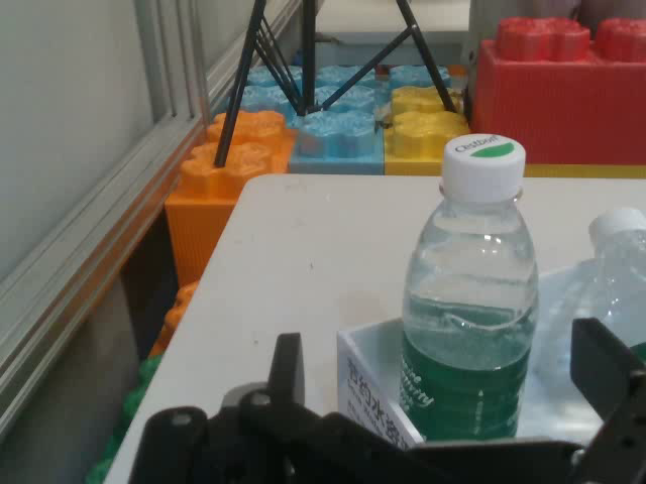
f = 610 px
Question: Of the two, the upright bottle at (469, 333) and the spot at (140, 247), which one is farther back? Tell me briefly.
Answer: The spot at (140, 247), by depth.

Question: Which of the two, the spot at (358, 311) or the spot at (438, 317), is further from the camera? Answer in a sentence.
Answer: The spot at (358, 311) is the more distant one.

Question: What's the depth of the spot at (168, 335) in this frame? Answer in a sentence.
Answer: It's 77.3 centimeters away.

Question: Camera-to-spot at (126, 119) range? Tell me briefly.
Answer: 88.1 centimeters, roughly.

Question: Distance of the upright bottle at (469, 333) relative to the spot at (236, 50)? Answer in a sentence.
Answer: It comes to 124.8 centimeters.

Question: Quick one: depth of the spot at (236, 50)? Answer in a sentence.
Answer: It's 138.4 centimeters away.

